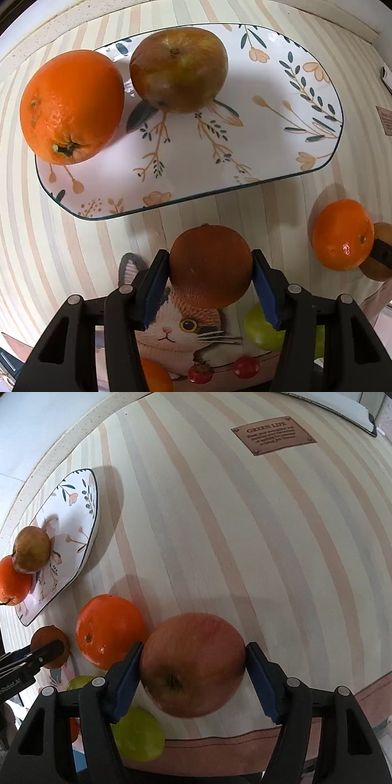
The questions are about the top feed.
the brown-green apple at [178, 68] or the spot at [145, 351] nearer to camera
brown-green apple at [178, 68]
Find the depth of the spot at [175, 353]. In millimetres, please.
135
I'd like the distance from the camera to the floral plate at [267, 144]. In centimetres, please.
13.4
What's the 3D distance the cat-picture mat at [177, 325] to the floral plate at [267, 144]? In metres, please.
0.174
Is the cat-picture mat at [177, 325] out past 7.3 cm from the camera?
Yes.
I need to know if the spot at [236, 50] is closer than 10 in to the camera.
Yes.
